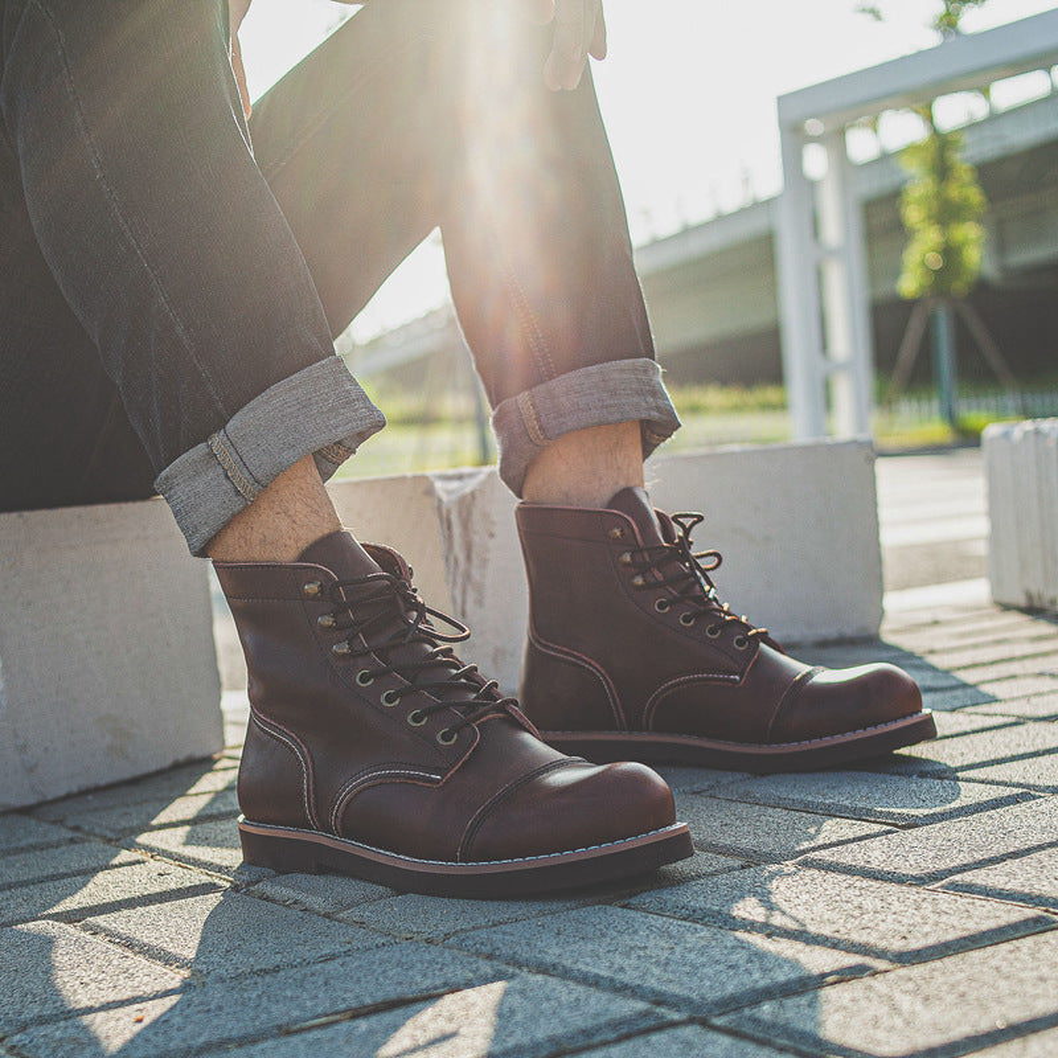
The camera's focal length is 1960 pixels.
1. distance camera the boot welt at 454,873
Roughly 3.9 feet.
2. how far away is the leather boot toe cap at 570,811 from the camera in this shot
Roughly 3.8 feet.
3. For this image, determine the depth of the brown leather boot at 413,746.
Roughly 4.1 feet.
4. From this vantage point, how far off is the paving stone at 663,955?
Roughly 3.4 feet.
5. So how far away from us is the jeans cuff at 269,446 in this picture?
Roughly 4.1 feet.
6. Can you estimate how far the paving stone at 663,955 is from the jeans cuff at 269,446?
Roughly 1.4 feet.
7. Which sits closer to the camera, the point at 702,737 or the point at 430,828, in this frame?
The point at 430,828.
